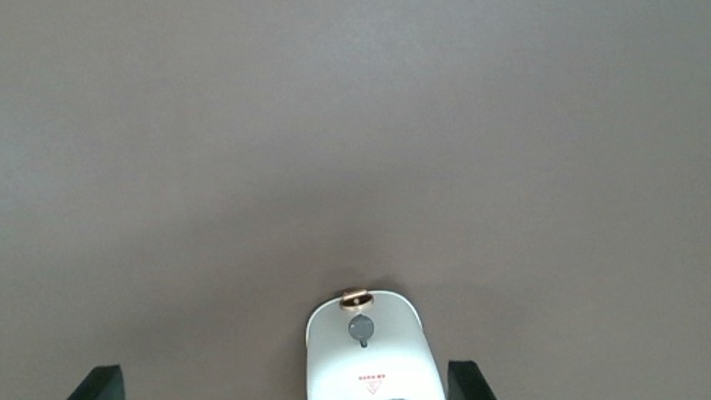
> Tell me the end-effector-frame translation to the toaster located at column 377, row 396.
Right: 63 millimetres, down: 183 millimetres, forward: 317 millimetres
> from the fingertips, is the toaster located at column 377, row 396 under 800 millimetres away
Yes
